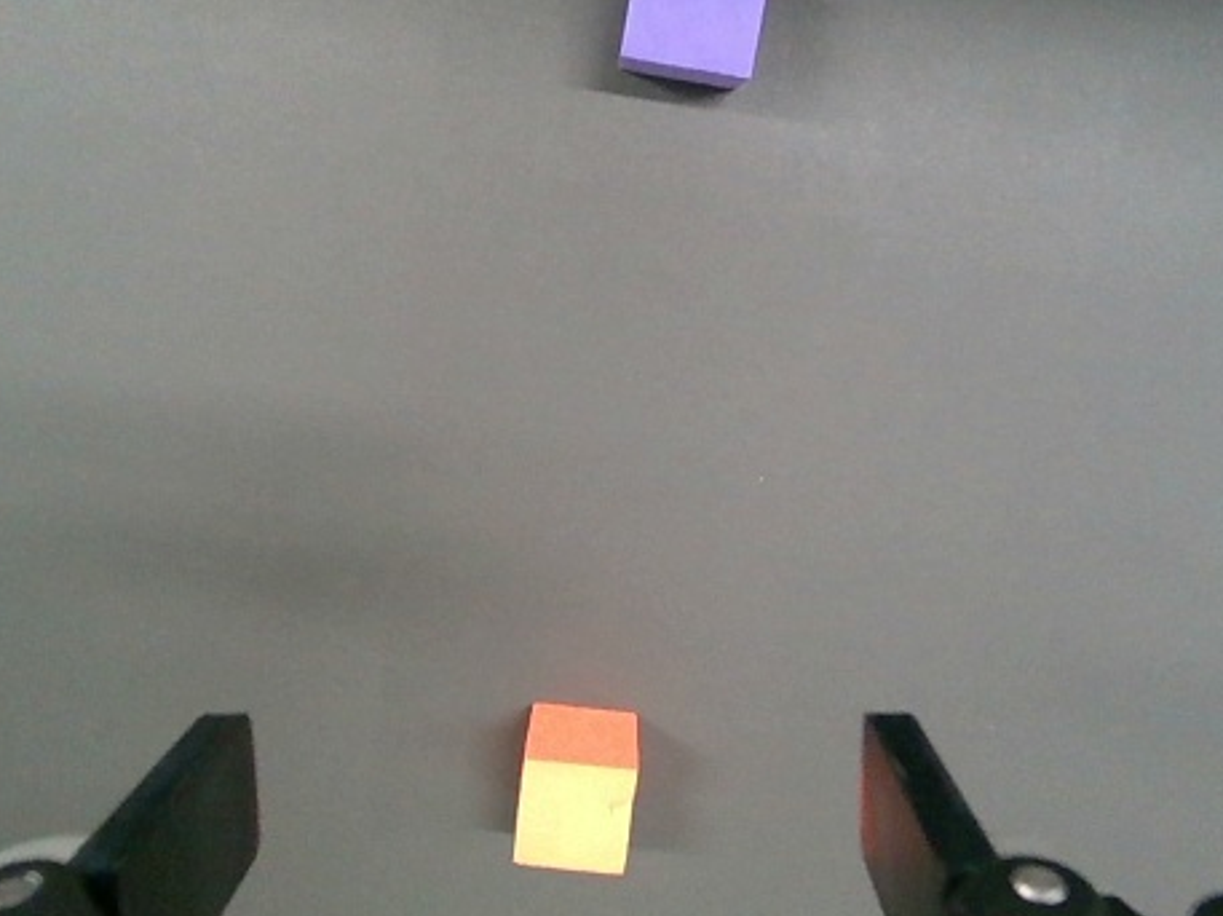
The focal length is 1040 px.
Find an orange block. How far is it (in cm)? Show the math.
Location: (584, 753)
Edges: (567, 868), (589, 709)
Size in pixels = √((589 - 567)² + (868 - 709)²) = 161 px
True size ≈ 8.3 cm
Depth = focal length · true size / size in pixels = 1040 · 8.3 / 161 = 53.6 cm
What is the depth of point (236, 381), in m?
0.564
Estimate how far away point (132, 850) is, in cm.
11.5
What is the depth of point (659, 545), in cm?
57.8
